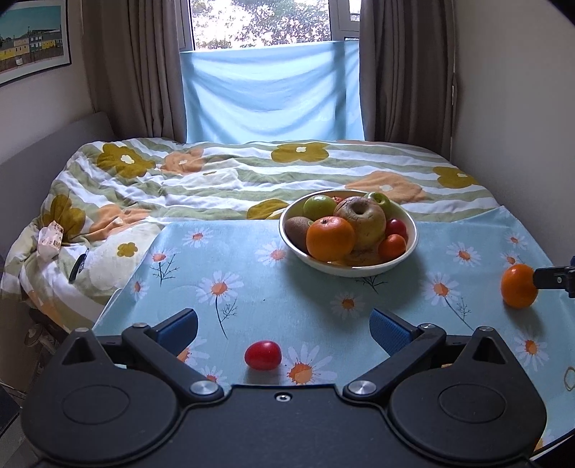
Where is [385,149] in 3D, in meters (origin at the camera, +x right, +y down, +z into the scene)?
(0.474, -0.467, 1.123)

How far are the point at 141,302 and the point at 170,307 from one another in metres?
0.049

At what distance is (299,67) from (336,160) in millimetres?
735

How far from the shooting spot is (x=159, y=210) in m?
0.909

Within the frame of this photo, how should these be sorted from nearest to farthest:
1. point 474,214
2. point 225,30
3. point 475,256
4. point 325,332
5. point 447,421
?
point 447,421 → point 325,332 → point 475,256 → point 474,214 → point 225,30

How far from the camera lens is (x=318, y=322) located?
0.923 ft

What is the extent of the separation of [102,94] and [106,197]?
0.912 m

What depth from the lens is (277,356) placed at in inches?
9.23

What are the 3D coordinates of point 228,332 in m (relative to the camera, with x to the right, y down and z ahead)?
(-0.059, 0.089, 0.277)

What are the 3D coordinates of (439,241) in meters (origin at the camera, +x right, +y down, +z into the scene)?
(0.245, -0.014, 0.370)

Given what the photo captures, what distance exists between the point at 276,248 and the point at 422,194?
68.3cm

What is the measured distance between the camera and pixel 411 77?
112.3cm

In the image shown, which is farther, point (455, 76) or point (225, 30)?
point (225, 30)

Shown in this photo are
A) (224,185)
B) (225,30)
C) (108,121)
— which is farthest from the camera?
(108,121)

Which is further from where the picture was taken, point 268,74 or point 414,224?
point 268,74

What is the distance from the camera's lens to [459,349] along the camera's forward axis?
0.269 feet

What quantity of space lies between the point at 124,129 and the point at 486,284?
6.109ft

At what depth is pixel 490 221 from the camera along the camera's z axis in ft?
1.358

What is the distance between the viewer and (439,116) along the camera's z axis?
120.2cm

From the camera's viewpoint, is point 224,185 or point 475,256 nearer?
point 475,256

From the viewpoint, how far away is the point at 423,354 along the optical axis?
75mm

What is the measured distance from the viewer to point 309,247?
0.300 m

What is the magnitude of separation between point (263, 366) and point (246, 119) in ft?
5.182
